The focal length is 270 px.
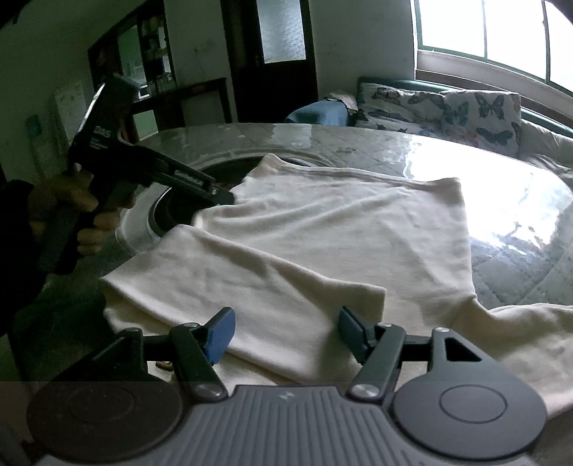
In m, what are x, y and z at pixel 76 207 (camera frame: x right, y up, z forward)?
(-0.191, 0.038, 0.186)

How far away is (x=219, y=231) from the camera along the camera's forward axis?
27.1cm

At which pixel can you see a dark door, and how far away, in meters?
(271, 53), 2.175 meters

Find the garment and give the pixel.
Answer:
(351, 222)

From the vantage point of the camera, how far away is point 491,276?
181 millimetres

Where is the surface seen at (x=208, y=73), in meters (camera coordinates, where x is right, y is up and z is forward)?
(-0.781, 1.778, 2.195)

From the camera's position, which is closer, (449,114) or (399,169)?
(399,169)

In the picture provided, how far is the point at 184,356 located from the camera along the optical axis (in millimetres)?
72

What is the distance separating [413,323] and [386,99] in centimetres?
175.5

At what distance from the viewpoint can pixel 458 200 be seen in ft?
0.877

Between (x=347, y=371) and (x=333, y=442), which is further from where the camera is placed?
(x=347, y=371)

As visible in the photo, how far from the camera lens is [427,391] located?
0.166 ft

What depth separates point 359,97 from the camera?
5.223ft

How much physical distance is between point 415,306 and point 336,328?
61mm

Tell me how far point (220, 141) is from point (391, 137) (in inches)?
14.58

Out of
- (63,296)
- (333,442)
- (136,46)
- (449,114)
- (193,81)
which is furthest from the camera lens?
(136,46)

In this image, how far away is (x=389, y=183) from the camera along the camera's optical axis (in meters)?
0.318

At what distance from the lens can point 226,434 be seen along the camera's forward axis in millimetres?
43
